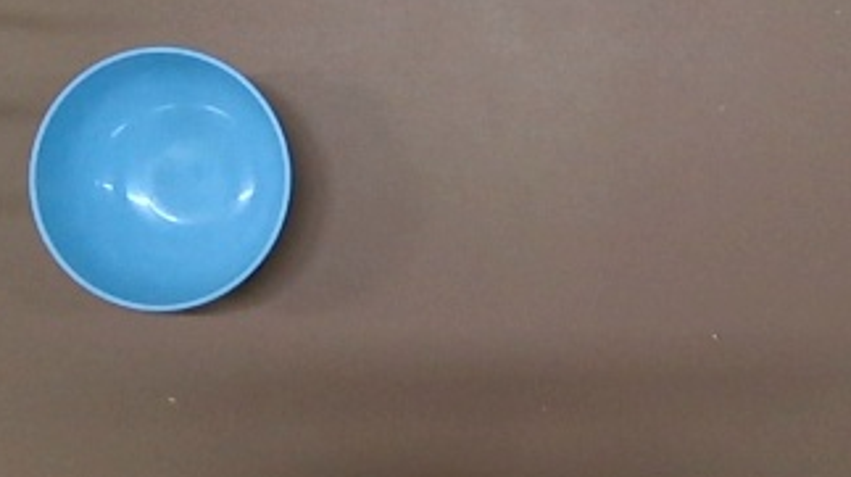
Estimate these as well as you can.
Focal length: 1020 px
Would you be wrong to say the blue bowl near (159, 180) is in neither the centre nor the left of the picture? Yes
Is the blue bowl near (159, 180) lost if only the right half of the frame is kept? Yes
